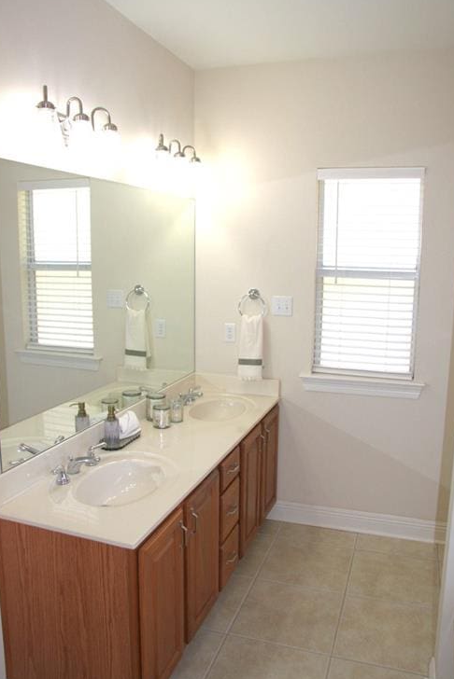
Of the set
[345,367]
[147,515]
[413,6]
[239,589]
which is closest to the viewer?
[147,515]

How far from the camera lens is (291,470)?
3439 mm

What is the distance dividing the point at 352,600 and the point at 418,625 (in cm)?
31

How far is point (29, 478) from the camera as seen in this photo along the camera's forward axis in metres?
2.01

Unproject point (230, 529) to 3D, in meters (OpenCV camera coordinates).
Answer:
(0.02, 0.87, 2.61)

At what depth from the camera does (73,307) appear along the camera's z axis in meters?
2.33

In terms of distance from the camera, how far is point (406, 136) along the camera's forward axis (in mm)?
2976

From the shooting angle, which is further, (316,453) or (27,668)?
(316,453)

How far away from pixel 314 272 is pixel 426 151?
33.8 inches

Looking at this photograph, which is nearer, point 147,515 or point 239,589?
point 147,515

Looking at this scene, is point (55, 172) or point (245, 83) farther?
point (245, 83)

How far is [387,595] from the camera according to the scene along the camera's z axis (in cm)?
277

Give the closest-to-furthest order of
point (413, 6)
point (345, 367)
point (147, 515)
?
point (147, 515) < point (413, 6) < point (345, 367)

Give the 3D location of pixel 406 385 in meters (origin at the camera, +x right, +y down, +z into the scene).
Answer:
(0.99, 0.25, 3.13)

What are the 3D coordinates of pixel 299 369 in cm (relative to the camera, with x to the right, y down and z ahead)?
(42, 18, 332)

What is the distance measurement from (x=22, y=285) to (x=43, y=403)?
0.45 meters

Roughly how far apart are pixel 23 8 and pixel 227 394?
2194 mm

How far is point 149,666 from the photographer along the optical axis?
1.84 meters

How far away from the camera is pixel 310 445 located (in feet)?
11.1

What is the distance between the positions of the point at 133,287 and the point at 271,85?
1418 mm

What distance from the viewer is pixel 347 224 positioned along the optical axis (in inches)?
125

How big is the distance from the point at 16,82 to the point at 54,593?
1.68 meters

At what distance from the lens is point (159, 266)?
3.01m
